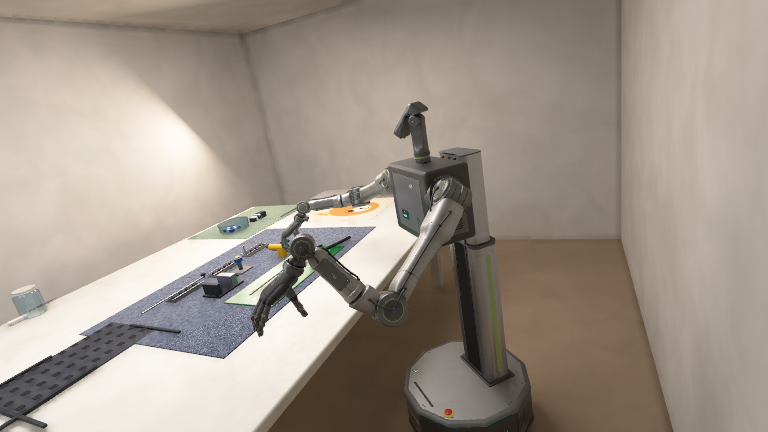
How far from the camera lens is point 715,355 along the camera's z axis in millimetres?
1165

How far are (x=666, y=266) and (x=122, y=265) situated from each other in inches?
141.86

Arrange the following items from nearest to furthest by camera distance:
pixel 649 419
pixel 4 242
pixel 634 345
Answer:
1. pixel 649 419
2. pixel 634 345
3. pixel 4 242

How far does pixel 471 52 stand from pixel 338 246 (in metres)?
2.232

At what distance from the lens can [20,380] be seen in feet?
5.329

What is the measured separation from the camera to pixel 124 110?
3.248 m

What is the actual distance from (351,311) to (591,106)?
279.1 cm

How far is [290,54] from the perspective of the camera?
4279 mm

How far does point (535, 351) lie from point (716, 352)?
1293 mm

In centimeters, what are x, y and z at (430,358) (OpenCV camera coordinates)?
(23.9, 73.3, 208.1)

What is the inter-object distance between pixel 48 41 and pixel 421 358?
10.652 ft

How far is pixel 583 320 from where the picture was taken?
2.582 meters

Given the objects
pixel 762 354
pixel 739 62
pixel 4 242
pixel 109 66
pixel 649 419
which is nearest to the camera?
pixel 762 354

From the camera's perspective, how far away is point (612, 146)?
3.377m

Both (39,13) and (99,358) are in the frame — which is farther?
(39,13)

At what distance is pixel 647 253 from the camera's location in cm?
225.2

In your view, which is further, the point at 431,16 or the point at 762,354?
the point at 431,16

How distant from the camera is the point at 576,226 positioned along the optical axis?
370.9 cm

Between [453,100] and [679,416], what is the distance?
2.901 meters

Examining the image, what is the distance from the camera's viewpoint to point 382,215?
2959 millimetres

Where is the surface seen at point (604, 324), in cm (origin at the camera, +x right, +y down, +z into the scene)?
(136.7, 67.3, 250.8)

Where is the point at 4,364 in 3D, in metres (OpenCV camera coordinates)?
(-1.680, 0.657, 1.791)

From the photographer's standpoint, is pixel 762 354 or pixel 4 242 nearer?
pixel 762 354
